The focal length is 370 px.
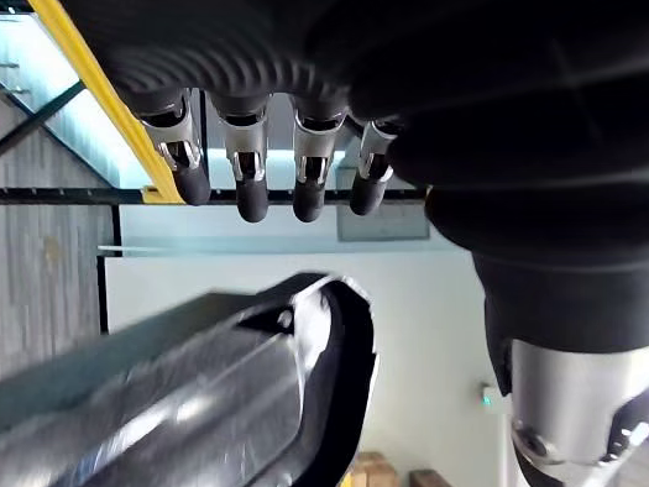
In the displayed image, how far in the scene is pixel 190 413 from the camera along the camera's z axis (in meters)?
0.156

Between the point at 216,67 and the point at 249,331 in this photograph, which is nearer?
the point at 216,67

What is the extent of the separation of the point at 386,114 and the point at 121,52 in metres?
0.051

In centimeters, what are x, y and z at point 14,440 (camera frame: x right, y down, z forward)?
(-9.2, 5.8, 10.7)

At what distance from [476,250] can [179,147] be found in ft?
0.384

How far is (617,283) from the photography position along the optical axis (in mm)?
61

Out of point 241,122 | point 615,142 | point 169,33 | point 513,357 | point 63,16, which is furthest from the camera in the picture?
point 63,16

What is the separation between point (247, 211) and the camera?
179mm

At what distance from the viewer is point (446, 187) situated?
0.067 m

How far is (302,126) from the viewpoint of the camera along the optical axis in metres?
0.144

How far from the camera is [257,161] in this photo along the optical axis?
0.155m

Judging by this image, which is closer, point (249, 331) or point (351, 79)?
point (351, 79)

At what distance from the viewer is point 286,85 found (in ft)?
0.273

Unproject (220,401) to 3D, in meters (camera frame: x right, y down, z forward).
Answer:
(-0.047, 0.072, 0.165)

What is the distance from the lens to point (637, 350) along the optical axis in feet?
0.238

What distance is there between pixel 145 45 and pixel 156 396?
120 millimetres

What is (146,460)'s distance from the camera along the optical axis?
0.142 meters

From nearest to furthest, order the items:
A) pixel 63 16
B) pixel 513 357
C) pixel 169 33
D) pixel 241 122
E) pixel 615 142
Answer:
pixel 615 142, pixel 169 33, pixel 513 357, pixel 241 122, pixel 63 16

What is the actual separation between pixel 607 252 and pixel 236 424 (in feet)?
0.545

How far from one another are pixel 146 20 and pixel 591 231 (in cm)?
7.8

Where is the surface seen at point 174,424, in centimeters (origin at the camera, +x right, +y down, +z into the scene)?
(-6.2, 7.5, 15.0)

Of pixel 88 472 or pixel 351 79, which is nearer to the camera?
pixel 351 79

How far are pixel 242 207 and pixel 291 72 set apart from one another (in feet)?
0.363
